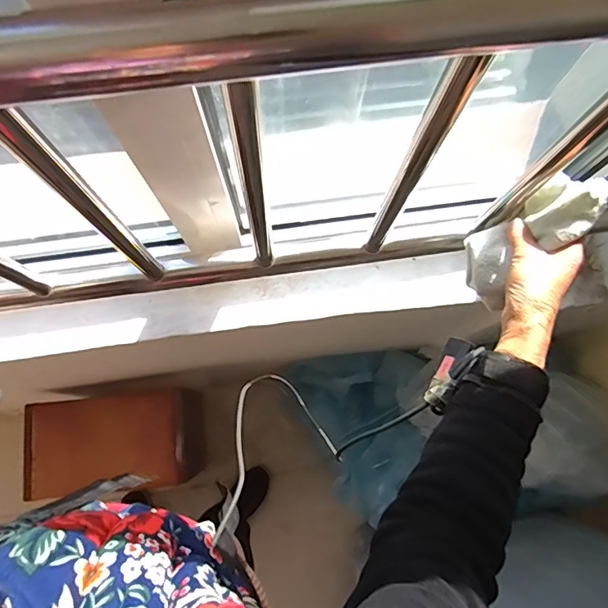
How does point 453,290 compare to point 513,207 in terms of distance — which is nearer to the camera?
point 513,207

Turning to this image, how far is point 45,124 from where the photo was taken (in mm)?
710

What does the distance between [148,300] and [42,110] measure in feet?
1.011

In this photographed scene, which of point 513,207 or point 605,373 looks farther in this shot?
point 605,373

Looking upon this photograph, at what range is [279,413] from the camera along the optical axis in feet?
4.434

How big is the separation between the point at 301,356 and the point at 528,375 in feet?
2.473

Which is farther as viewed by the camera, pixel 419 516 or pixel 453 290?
pixel 453 290

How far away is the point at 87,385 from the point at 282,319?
23.20 inches

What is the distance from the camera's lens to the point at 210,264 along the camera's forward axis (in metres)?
0.569

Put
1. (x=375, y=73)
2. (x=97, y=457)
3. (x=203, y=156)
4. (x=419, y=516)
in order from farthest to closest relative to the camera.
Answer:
(x=97, y=457) > (x=375, y=73) > (x=203, y=156) > (x=419, y=516)

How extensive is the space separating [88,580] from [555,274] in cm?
43.0

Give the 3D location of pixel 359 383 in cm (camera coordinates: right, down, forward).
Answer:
(13.1, 18.7, 113.5)

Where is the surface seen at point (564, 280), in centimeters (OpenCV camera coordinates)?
(23.9, -2.1, 44.2)

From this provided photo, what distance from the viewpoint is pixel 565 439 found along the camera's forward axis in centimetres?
99.9

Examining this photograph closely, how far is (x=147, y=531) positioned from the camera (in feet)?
0.862

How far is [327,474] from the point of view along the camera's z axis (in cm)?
119.9

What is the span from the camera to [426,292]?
74.3 cm

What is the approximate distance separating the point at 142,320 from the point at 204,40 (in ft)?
1.827

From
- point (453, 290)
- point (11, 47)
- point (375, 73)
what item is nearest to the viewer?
point (11, 47)

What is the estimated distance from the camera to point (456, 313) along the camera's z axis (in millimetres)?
1094

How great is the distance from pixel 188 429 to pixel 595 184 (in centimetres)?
96.5

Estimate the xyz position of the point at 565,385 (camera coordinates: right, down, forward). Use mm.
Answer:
(576, 180, 1054)

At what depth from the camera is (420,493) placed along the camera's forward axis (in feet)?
1.237
